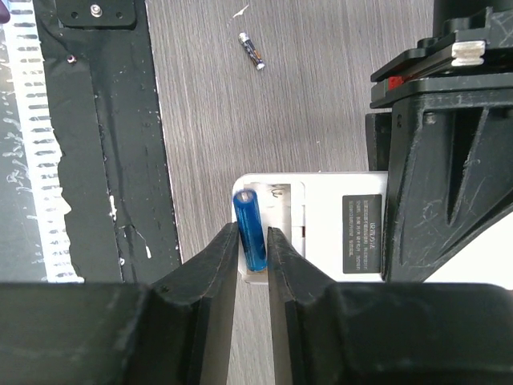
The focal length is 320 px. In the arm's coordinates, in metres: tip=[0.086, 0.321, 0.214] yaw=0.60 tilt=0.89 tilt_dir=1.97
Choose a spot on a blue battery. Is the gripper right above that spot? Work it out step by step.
Blue battery: pixel (244, 200)
Spot straight below the gripper: (251, 230)
Offset right in the picture ≈ -0.006 m
Offset up in the picture ≈ 0.015 m
Picture right, in the arm's axes = (cos(yaw), sin(yaw)) = (cos(0.60), sin(0.60)) = (0.825, 0.565)
Picture up, in the arm's axes = (-sin(yaw), cos(yaw)) = (-0.565, 0.825)
Move = offset right × picture right + offset up × picture up = -0.006 × (0.825, 0.565) + 0.015 × (-0.565, 0.825) = (-0.013, 0.009) m
New position = tip + move = (0.086, 0.321) + (-0.013, 0.009) = (0.073, 0.330) m
Distance to move = √((-0.013)² + 0.009²) = 0.016 m
Lined up (within 0.02 m)? 0.016 < 0.02, so yes
